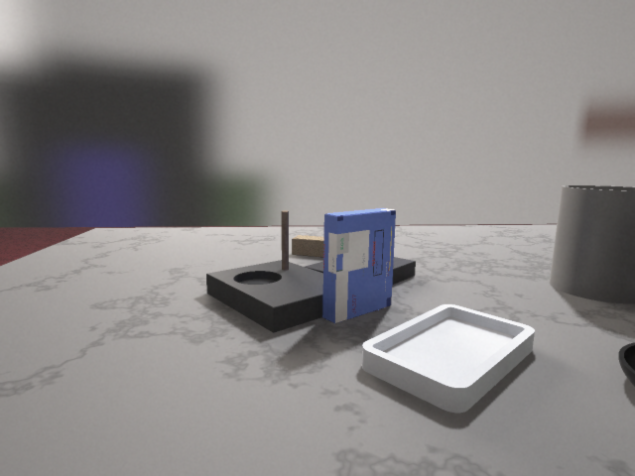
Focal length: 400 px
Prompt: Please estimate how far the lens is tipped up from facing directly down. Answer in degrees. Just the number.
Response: 79

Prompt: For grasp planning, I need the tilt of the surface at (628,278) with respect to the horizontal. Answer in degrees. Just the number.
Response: 90

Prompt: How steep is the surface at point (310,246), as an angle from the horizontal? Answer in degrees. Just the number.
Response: 90

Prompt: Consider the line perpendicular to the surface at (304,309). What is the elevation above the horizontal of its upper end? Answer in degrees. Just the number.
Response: 0

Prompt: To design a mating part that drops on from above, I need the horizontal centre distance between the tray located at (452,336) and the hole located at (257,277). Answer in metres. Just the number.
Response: 0.176

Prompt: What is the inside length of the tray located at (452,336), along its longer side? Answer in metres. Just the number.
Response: 0.099

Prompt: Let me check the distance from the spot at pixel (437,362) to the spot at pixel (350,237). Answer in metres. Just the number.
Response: 0.109

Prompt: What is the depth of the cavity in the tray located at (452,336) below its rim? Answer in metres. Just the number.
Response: 0.008

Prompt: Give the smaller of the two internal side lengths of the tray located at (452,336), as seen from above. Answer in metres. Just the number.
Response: 0.056

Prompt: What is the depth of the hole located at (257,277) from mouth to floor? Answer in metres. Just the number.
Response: 0.008

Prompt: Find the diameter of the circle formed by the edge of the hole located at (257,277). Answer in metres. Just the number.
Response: 0.043

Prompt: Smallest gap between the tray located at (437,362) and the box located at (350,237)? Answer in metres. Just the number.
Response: 0.047

